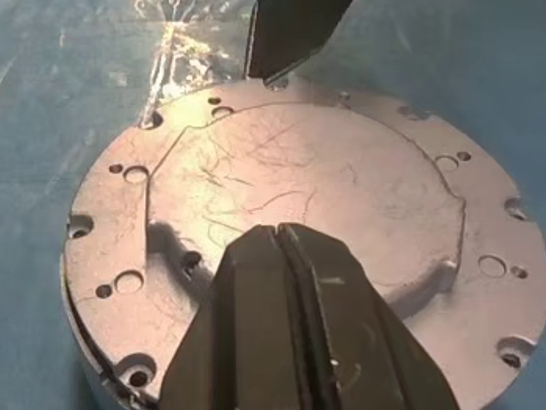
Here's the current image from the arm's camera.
The spot at (179,199) further away than the spot at (457,143)? True or false? Answer: False.
The spot at (484,304) further away than the spot at (107,138)? True or false? Answer: False.
The spot at (308,263) further away than the lid @ (335,180)? True or false? Answer: False.
From this vantage point, how far off is the spot at (451,197)? Spell it out. Answer: Thirteen centimetres.
is the spot at (119,143) closer than 8 centimetres to the camera
True or false? Answer: False.
How far is the lid @ (335,180) away from the spot at (484,304)? Spell it out. Answer: Four centimetres.
